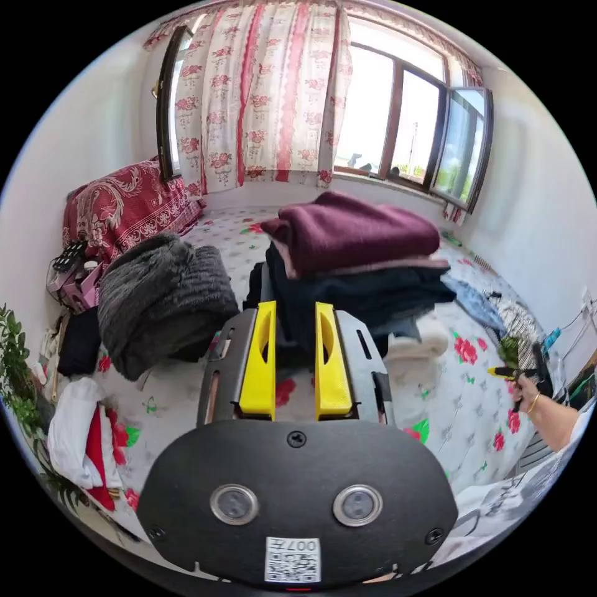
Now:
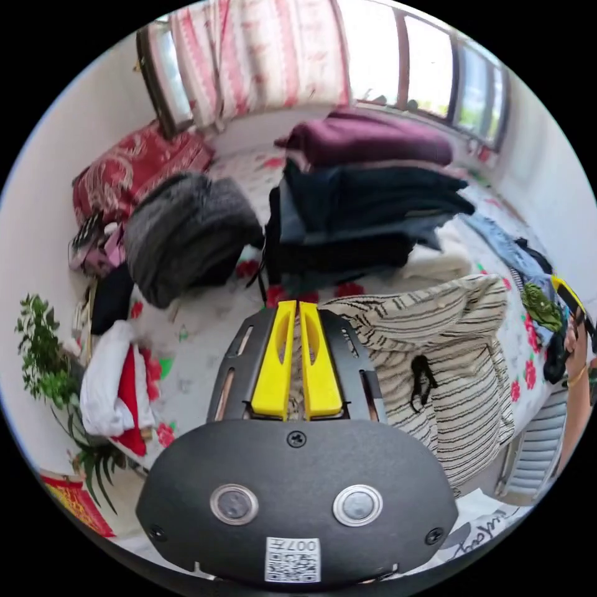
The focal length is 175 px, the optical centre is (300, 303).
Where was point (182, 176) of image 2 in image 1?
[165, 239]
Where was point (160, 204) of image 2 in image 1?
[137, 270]
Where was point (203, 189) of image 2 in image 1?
[182, 264]
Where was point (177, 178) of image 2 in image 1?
[159, 240]
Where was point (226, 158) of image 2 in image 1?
[215, 214]
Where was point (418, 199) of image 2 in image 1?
[403, 301]
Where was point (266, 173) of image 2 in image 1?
[251, 238]
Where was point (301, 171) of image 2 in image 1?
[287, 272]
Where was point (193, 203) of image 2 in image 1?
[171, 280]
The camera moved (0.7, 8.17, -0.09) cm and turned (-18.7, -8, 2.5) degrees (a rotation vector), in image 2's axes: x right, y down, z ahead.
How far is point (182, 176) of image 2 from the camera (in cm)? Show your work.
In image 1: (165, 239)
Lens distortion: too large to triangulate
Depth ≈ 33.4 cm
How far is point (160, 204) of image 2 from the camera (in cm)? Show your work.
In image 1: (137, 270)
Lens distortion: too large to triangulate
Depth ≈ 31.0 cm
